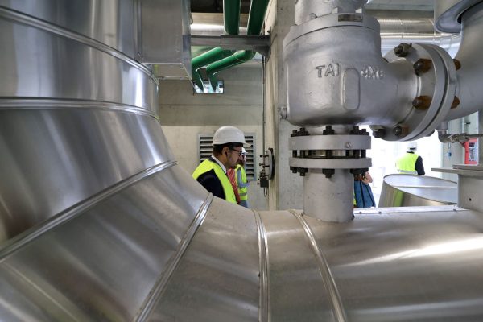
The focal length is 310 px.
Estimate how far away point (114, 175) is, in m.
1.06
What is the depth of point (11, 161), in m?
0.89
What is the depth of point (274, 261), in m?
1.09
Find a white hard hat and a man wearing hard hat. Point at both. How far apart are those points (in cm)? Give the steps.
White hard hat: at (229, 136), depth ≈ 265.3 cm
Man wearing hard hat: at (221, 163), depth ≈ 259.1 cm
Offset across the image ≈ 23.7 cm
Depth offset = 265.3 - 259.1 = 6.2 cm
Straight-line distance = sqrt(offset across the image^2 + depth offset^2) = sqrt(23.7^2 + 6.2^2) = 24.5 cm
